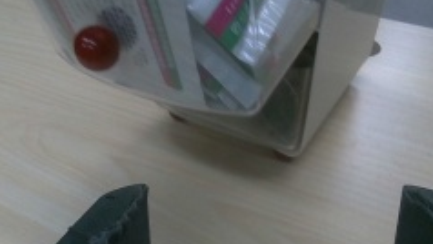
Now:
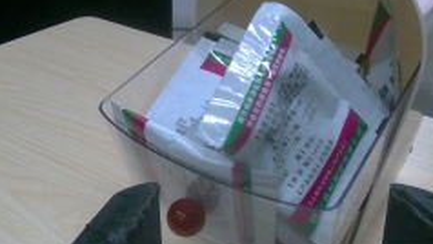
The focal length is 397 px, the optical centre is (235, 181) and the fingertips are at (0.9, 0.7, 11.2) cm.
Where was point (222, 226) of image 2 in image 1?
[141, 61]
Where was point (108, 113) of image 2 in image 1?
out of view
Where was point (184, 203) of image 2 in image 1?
[92, 30]
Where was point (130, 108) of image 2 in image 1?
out of view
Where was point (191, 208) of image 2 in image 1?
[101, 36]
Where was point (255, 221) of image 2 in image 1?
[171, 39]
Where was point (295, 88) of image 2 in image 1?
out of view
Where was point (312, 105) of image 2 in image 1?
out of view
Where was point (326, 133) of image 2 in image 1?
out of view
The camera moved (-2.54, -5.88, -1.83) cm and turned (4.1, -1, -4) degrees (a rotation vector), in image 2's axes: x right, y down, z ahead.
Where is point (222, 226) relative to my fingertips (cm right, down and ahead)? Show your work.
Same point in image 1: (141, 61)
Lens distortion: small
Corrected for the turn = (141, 61) rotated by (-4.1, 1, 4) degrees = (157, 86)
Shift in y = 86 - 226 = -140 px
Pixels from centre = 86 - 181 = -95 px
Depth = (focal length × move down - pixels from centre × move ahead) / shift = (397 × (-5.88) - (-95) × (-1.83)) / (-140) = (-2334.36 - 173.85) / (-140) = -2508.21 / (-140) = 17.9 cm
Right of the camera = (x - centre x) × depth / focal length = (222 - 235) × 17.9 / 397 = -0.6 cm
Down from the camera = (y - centre y) × depth / focal length = (226 - 181) × 17.9 / 397 = 2.0 cm
From the fingertips = (right, down, depth) - fingertips = (-0.6, 2.0, 17.9) - (0.9, 0.7, 11.2) = (-1.5, 1.3, 6.7) cm
Is that point where the fingertips would close? no
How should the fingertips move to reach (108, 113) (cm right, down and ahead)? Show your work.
Same point in image 1: out of view, so can't triangulate
Depth ≈ 18.0 cm
Right of the camera = (x - centre x) × depth / focal length = (108 - 235) × 18.0 / 397 = -5.8 cm
Down from the camera = (y - centre y) × depth / focal length = (113 - 181) × 18.0 / 397 = -3.1 cm
From the fingertips = (right, down, depth) - fingertips = (-5.8, -3.1, 18.0) - (0.9, 0.7, 11.2) = (-6.7, -3.8, 6.8) cm
Is that point where the fingertips would close? no
